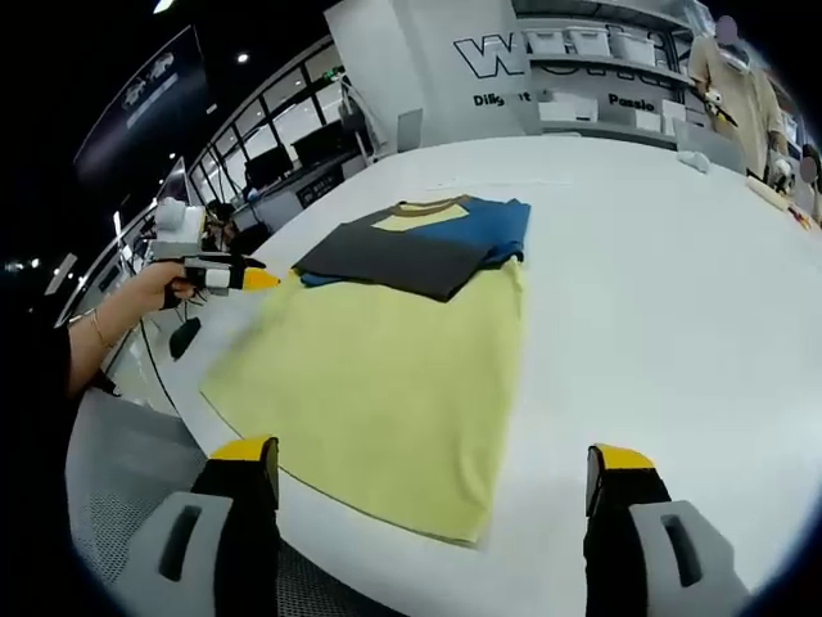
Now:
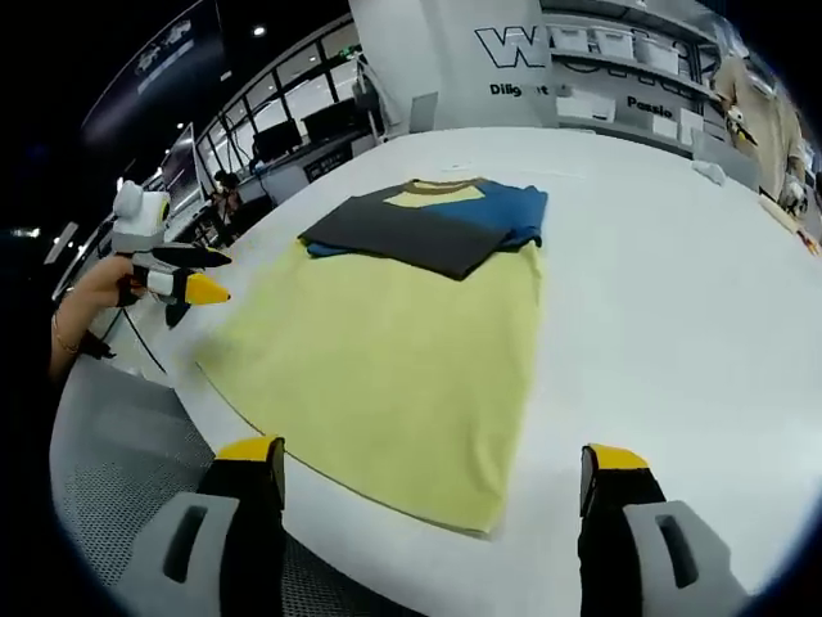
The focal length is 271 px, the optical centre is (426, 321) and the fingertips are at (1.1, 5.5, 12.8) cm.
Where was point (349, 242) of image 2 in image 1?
[340, 270]
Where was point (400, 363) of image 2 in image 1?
[389, 384]
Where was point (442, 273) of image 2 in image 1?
[428, 295]
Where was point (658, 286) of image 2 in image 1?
[644, 285]
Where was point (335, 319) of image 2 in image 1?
[329, 346]
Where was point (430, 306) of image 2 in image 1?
[417, 329]
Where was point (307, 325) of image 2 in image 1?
[303, 353]
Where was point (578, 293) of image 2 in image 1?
[561, 303]
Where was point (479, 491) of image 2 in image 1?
[465, 503]
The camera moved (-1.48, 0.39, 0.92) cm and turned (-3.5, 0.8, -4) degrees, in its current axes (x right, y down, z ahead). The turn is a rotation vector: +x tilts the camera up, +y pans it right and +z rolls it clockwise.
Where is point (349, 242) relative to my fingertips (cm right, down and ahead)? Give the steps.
Match in image 1: (340, 270)
Lens distortion: small
Without the rotation = (340, 270) rotated by (3.5, -0.8, 4) degrees = (339, 246)
Shift in x = 339 - 349 = -10 px
Pixels from centre = 339 - 426 = -87 px
Depth = (focal length * move right - pixels from centre * move ahead) / shift = (271 * (-1.48) - (-87) * 0.92) / (-10) = (-401.08 - (-80.04)) / (-10) = -321.04 / (-10) = 32.1 cm
Right of the camera ~ -9.6 cm
Down from the camera ~ -10.0 cm
Offset = (right, down, depth) - fingertips = (-9.6, -10.0, 32.1) - (1.1, 5.5, 12.8) = (-10.7, -15.5, 19.3) cm
If I closed now, would that point be between the fingertips? no
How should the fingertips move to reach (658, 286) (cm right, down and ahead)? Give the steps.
Match in image 1: (644, 285)
Lens distortion: too large to triangulate
Estimated depth ~ 18.2 cm
Right of the camera ~ 21.6 cm
Down from the camera ~ -3.3 cm
Offset = (right, down, depth) - fingertips = (21.6, -3.3, 18.2) - (1.1, 5.5, 12.8) = (20.5, -8.8, 5.4) cm
If I closed now, would that point be between the fingertips? no
